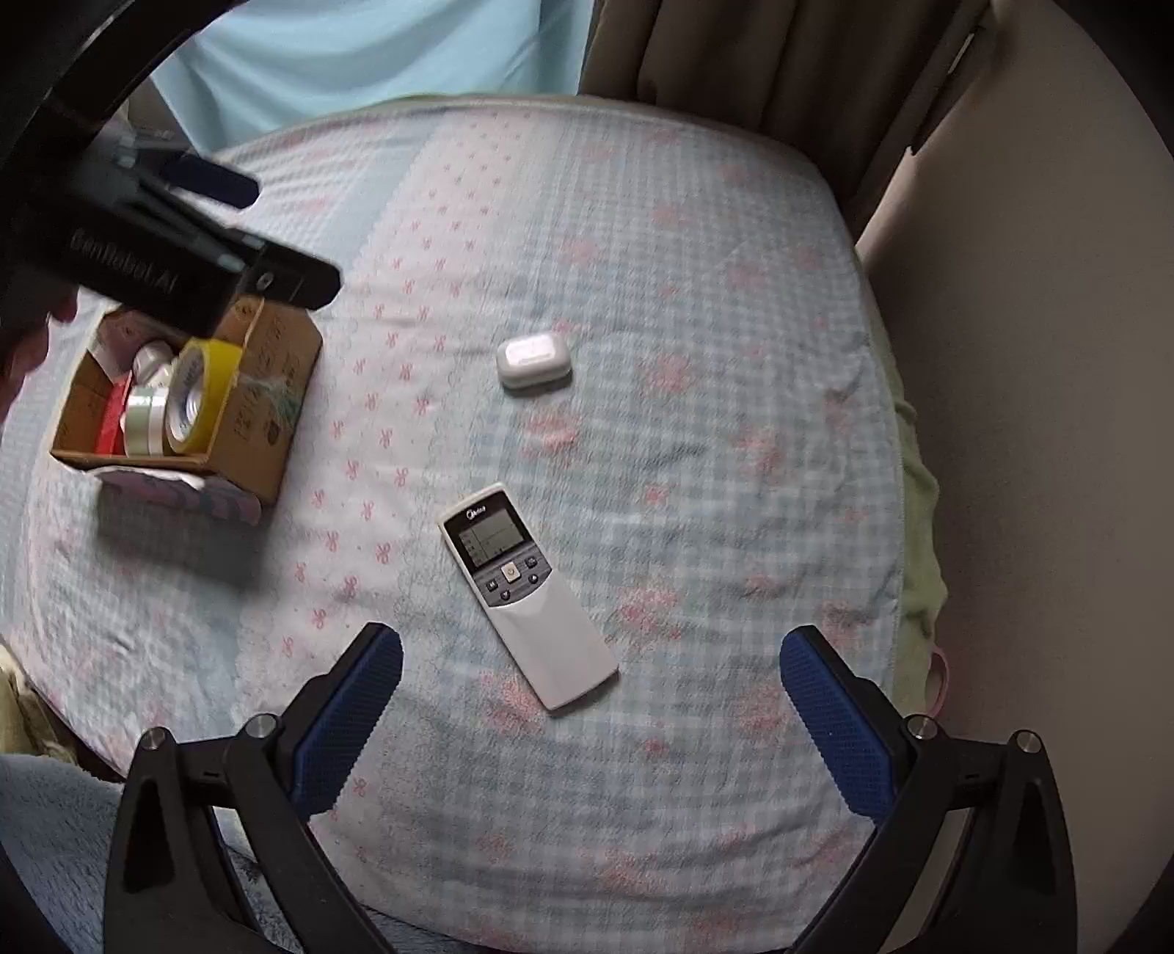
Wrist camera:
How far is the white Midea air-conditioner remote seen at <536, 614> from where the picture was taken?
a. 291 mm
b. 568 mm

a. 291 mm

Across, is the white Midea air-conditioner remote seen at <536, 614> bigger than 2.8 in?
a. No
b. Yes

a. No

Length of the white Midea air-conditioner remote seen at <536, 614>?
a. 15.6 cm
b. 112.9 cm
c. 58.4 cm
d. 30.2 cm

a. 15.6 cm

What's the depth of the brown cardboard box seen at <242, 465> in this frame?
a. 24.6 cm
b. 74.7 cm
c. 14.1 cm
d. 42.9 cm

a. 24.6 cm

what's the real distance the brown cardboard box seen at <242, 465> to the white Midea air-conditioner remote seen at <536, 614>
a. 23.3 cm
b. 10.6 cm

a. 23.3 cm

